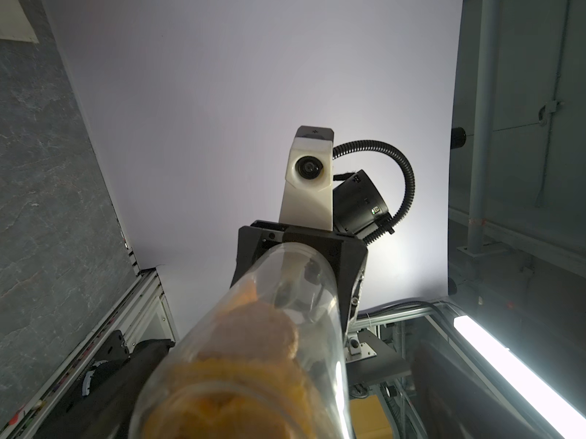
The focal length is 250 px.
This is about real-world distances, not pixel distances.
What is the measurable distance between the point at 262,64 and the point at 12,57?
448 millimetres

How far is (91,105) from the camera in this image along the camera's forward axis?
54.3 cm

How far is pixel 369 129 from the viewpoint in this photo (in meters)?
0.674

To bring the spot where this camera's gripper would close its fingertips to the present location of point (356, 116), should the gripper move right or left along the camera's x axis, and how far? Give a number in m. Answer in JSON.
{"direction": "right", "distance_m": 0.171}

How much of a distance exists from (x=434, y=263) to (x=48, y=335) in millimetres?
939

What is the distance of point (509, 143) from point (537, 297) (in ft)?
3.989

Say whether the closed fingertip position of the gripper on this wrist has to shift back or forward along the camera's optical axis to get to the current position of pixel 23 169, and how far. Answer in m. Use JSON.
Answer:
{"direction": "forward", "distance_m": 0.268}

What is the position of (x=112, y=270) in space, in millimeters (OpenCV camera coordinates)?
(-402, 105, 532)

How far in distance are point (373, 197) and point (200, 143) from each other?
520 millimetres

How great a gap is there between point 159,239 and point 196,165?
22.9 centimetres

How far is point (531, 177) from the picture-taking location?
2.112 m

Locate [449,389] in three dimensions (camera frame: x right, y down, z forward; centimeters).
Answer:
(4.6, 4.7, 7.5)

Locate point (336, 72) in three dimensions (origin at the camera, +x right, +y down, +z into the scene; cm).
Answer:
(10.9, -34.7, 62.3)

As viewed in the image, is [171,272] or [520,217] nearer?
[171,272]

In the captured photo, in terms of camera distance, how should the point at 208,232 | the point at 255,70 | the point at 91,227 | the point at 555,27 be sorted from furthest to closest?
the point at 555,27 → the point at 208,232 → the point at 255,70 → the point at 91,227

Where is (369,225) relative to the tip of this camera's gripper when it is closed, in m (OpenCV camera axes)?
(0.081, -0.044, 0.160)

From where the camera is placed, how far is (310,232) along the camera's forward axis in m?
0.190

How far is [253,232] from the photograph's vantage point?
17.7cm

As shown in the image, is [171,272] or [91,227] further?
[171,272]

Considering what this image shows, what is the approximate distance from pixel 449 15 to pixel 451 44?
0.060 metres

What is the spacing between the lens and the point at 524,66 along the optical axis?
205.2cm

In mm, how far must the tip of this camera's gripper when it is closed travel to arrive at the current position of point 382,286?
783

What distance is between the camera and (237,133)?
631mm

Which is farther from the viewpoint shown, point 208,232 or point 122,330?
point 208,232

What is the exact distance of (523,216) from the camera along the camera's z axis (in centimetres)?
200.5

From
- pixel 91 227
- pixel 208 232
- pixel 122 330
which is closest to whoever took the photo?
pixel 91 227

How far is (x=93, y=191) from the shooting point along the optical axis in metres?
0.509
